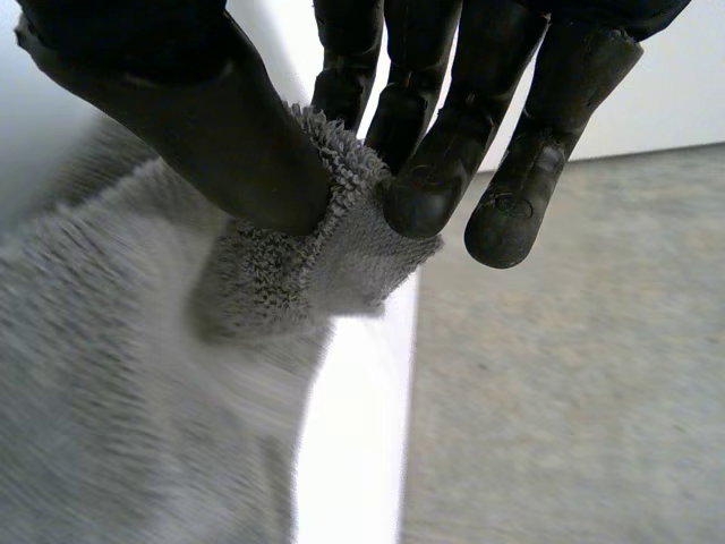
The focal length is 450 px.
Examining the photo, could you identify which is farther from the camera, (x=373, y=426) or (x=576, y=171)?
(x=576, y=171)

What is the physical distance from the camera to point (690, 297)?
0.58m

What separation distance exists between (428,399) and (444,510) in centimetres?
13.7

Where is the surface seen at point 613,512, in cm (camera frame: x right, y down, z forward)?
(27.8, 26.7, 48.2)

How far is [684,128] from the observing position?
658 millimetres

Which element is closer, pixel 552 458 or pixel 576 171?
pixel 552 458

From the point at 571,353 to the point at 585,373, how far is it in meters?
0.03

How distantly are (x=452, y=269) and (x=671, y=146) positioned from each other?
0.39 metres

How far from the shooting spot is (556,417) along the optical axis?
0.55m

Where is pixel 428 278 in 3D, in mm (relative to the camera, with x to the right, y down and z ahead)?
(113, 16, 722)

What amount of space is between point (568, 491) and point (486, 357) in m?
0.18

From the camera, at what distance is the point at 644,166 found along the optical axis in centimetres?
71.0

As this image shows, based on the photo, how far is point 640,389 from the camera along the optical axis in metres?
0.54

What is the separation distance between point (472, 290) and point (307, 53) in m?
0.45

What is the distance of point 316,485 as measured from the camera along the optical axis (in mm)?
346

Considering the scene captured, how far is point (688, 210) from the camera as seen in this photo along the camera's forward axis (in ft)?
2.12

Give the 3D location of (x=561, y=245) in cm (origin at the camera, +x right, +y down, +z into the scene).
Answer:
(31.0, -3.5, 67.9)

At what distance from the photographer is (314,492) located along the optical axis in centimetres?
34.1

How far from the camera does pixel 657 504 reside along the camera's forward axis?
47.4 cm

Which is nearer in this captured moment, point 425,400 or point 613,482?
point 613,482

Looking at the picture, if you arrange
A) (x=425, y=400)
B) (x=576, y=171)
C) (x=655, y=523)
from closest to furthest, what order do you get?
(x=655, y=523) < (x=425, y=400) < (x=576, y=171)

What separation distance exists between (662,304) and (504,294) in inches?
7.90

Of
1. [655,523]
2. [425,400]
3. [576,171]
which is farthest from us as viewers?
[576,171]
